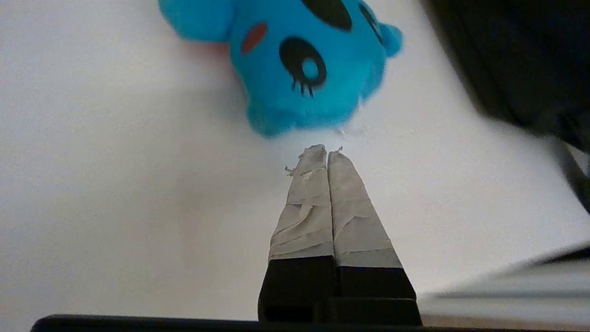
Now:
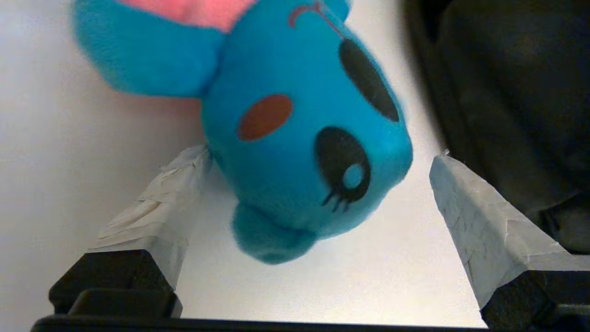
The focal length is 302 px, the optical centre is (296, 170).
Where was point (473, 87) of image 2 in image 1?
[485, 16]
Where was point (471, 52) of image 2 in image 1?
out of view
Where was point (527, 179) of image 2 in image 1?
[541, 88]
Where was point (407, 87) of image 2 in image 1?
[426, 31]
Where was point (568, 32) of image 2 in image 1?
out of view
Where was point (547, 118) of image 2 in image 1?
[563, 28]
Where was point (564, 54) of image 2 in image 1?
out of view
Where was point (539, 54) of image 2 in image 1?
out of view
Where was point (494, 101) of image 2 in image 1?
[506, 23]
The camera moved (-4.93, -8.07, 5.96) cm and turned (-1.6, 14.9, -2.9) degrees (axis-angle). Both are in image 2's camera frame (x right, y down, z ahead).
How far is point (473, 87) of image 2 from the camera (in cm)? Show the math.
Match in image 1: (485, 16)
Lens distortion: small
Without the rotation = (485, 16) rotated by (1.6, -14.9, 2.9) degrees = (397, 31)
Shift in x = 397 - 473 = -76 px
Pixels from centre = 397 - 296 = 101 px
Depth = (focal length * move right - pixels from centre * move ahead) / shift = (302 * (-4.93) - 101 * 5.96) / (-76) = (-1488.86 - 601.96) / (-76) = -2090.82 / (-76) = 27.5 cm
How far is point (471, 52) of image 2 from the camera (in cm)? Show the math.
Match in image 1: out of view, so can't triangulate
Depth ~ 28.9 cm
